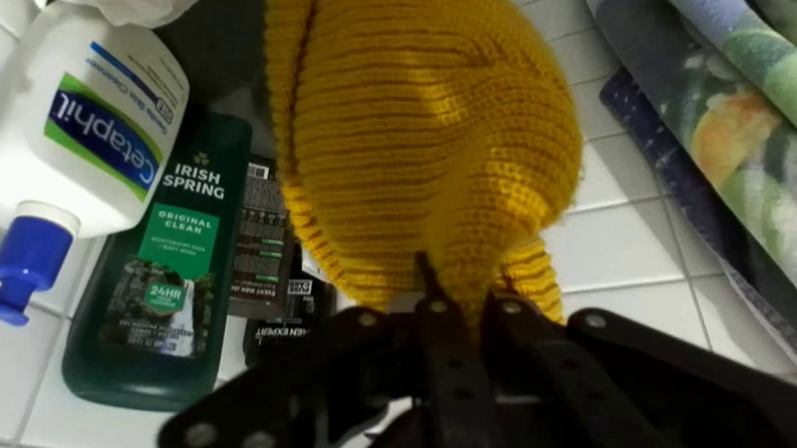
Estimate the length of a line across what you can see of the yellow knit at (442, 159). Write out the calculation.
Real size ≈ 9.7 cm
Edge pixels: (277, 159), (581, 159)
Size in pixels = 581 - 277 = 304 px
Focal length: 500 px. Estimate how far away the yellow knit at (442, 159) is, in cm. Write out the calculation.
Depth = focal length × real size / size in pixels = 500 × 9.7 / 304 = 16.0 cm
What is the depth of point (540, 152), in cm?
14.9
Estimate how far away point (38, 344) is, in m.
0.290
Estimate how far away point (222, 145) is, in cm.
38.5
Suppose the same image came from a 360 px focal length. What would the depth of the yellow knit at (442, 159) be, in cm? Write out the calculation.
Depth = focal length × real size / size in pixels = 360 × 9.7 / 304 = 11.5 cm
